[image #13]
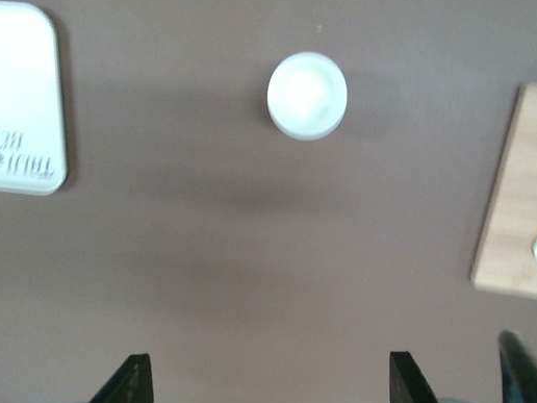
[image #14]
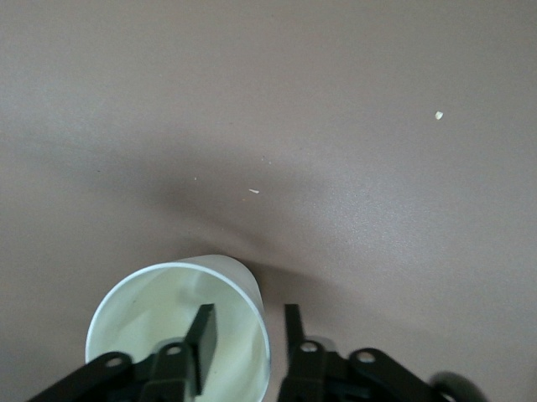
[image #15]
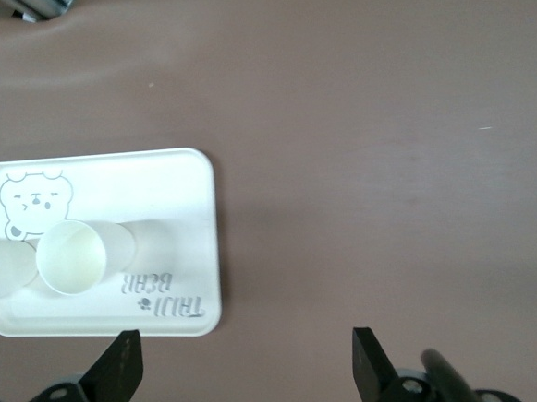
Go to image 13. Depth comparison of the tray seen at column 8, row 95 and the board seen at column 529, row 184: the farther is the tray.
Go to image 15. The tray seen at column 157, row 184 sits forty-three centimetres from the camera.
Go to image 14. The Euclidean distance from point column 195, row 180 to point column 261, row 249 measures six centimetres.
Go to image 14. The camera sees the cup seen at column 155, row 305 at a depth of eighteen centimetres.
